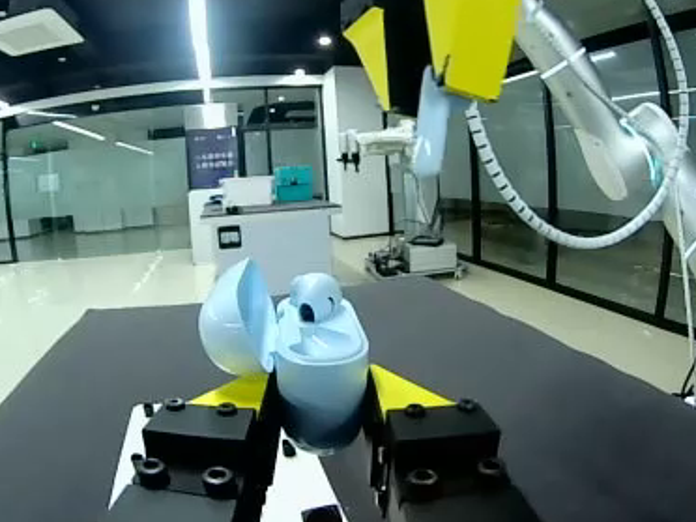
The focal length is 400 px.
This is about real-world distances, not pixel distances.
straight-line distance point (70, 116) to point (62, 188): 1.03 m.
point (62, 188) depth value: 4.32 m.
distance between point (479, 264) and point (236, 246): 2.16 m.
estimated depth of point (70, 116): 4.27 m.
